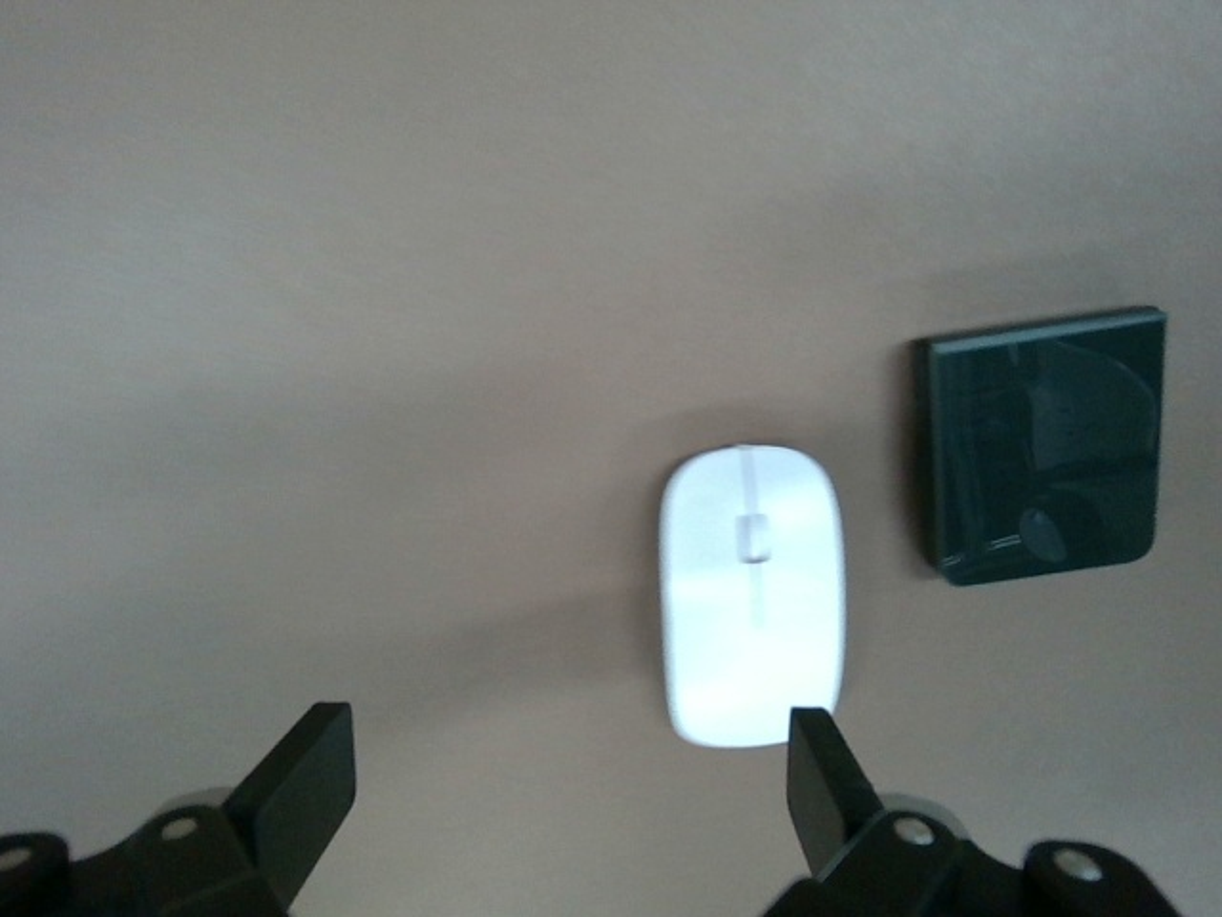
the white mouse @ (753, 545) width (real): 5.7 cm
